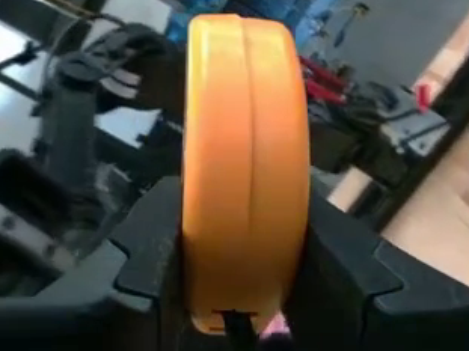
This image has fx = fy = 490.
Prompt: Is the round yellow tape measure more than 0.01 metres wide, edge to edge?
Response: yep

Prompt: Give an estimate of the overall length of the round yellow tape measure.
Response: approx. 0.055 metres

